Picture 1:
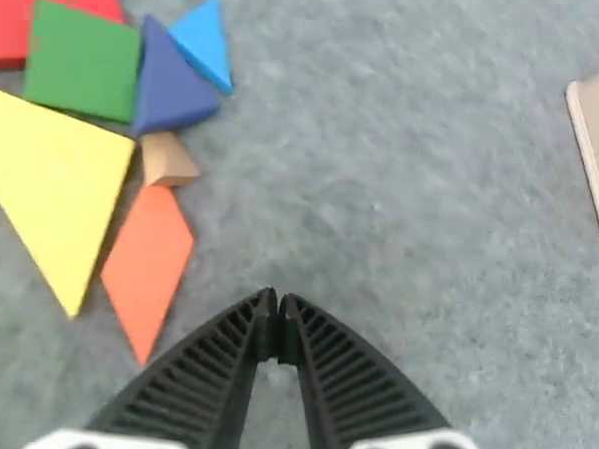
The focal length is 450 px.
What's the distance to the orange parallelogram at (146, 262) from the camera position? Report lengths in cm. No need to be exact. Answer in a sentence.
The orange parallelogram at (146, 262) sits about 17 cm away.
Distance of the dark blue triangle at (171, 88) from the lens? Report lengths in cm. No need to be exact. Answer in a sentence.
The camera is 19 cm from the dark blue triangle at (171, 88).
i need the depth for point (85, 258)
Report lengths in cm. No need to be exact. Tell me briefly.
Maybe 16 cm.
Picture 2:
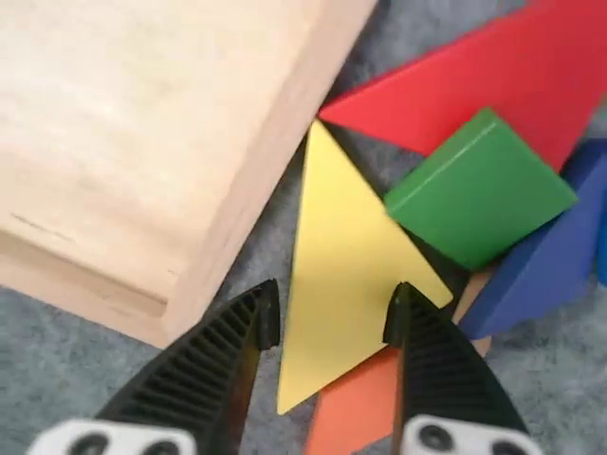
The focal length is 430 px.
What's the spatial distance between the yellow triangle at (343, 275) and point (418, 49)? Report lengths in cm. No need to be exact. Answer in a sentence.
The distance is about 6 cm.
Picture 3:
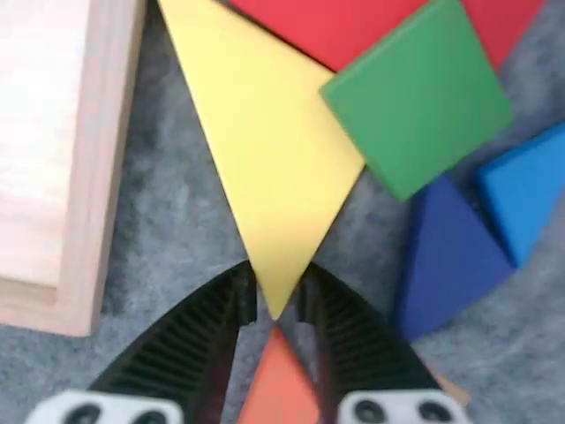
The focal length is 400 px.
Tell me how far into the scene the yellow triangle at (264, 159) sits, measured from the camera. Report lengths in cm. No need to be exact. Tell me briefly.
Roughly 11 cm.
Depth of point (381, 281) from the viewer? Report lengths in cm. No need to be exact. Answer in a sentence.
That's 13 cm.
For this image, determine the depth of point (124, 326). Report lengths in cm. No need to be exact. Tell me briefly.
About 13 cm.
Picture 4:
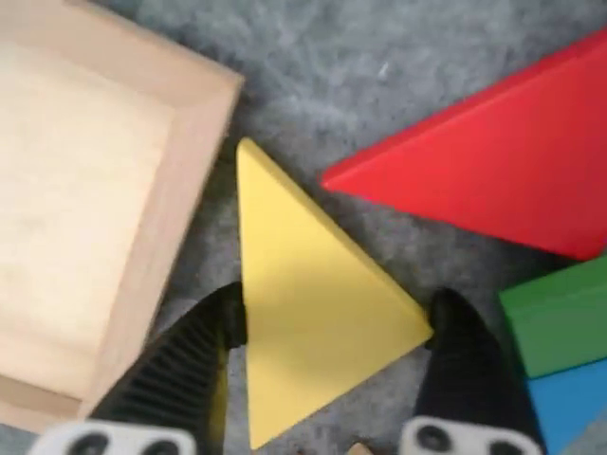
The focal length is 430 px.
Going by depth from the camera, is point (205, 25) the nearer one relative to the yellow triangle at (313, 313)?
Yes.
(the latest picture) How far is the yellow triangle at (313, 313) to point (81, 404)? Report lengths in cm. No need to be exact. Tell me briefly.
Approximately 8 cm.
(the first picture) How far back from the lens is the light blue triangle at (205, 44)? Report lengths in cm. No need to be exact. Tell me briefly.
Depth: 20 cm.
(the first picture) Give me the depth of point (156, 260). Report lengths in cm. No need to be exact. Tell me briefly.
Maybe 17 cm.
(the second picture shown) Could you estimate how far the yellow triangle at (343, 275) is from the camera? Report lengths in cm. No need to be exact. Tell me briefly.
About 12 cm.
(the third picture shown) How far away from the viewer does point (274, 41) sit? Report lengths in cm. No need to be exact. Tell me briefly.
10 cm from the camera.
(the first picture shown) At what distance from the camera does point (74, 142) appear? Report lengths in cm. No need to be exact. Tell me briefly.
Roughly 16 cm.
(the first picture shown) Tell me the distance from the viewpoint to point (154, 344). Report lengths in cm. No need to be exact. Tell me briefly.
Roughly 17 cm from the viewpoint.
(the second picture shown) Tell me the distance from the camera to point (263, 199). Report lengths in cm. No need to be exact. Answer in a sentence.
It's 11 cm away.
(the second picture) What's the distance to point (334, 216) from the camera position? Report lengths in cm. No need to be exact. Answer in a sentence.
That's 12 cm.
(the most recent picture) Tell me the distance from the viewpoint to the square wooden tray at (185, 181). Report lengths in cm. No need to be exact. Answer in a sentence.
The square wooden tray at (185, 181) sits about 9 cm away.
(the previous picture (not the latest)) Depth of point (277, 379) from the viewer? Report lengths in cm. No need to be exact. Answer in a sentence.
That's 13 cm.
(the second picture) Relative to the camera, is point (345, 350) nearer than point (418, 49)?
No.
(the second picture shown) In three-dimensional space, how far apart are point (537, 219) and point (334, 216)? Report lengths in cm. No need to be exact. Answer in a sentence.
It comes to 5 cm.
